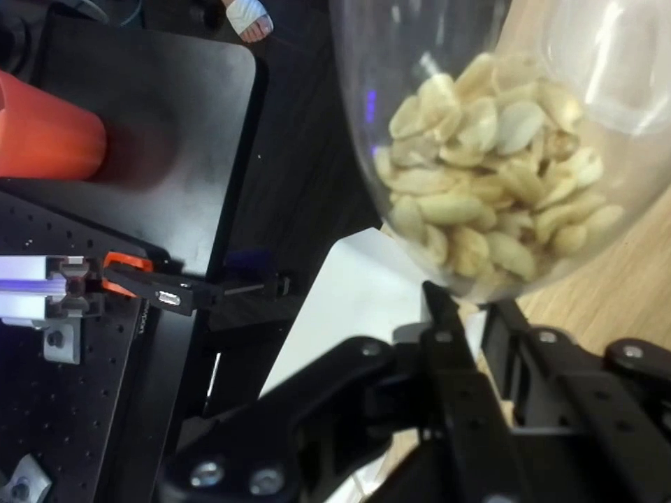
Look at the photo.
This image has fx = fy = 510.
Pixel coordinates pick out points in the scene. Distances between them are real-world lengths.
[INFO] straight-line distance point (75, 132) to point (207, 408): 12.1 in
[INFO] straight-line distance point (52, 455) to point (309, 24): 45.3 in
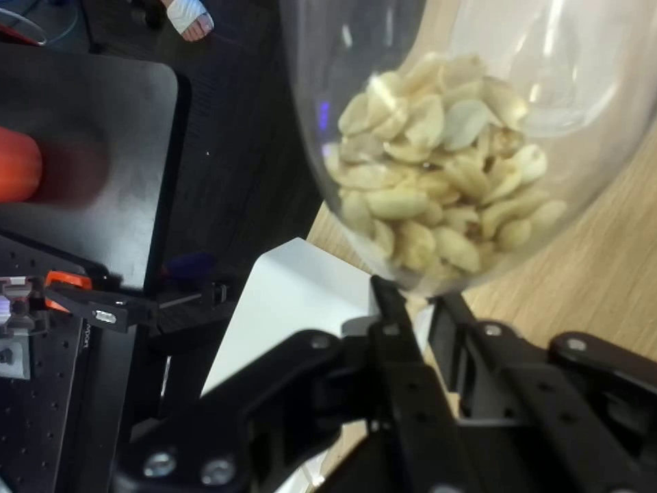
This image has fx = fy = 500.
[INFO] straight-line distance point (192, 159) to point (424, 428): 53.6 in
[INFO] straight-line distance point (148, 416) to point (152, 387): 1.4 in
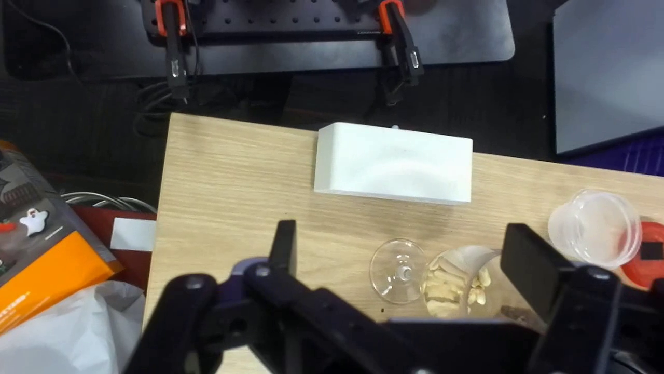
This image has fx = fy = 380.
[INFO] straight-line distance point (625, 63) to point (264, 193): 49.7 in
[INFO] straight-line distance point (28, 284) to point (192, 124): 12.8 in
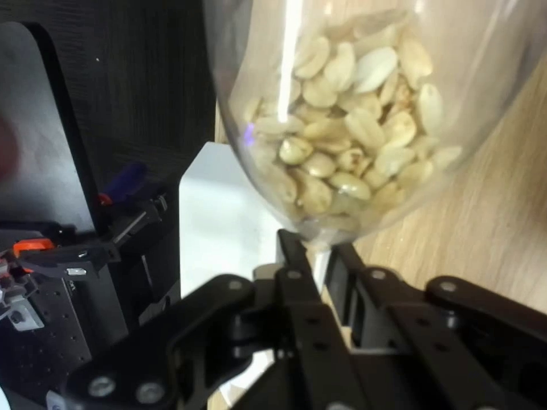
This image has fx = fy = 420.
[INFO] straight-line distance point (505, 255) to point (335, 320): 9.1 in
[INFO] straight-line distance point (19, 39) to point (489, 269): 14.2 in
